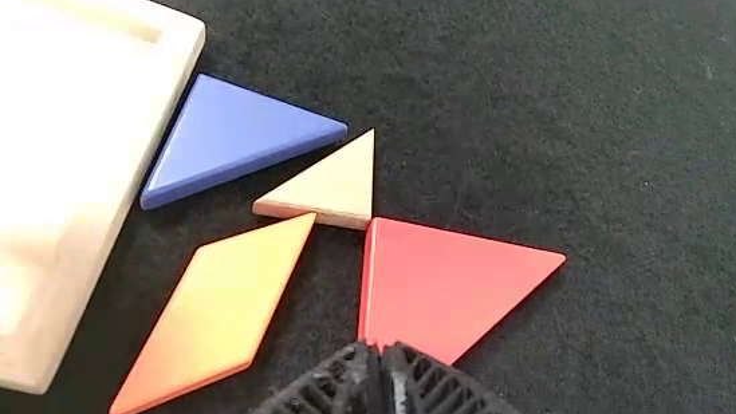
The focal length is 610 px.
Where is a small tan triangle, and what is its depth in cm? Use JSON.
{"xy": [329, 185], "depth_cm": 18.3}
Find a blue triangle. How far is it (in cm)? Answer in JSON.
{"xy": [229, 134], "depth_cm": 17.7}
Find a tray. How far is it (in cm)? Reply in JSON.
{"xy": [66, 160], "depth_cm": 16.2}
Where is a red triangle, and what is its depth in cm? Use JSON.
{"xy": [443, 279], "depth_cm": 18.0}
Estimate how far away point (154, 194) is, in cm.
16.4
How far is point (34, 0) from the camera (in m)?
0.175
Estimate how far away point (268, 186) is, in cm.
18.1
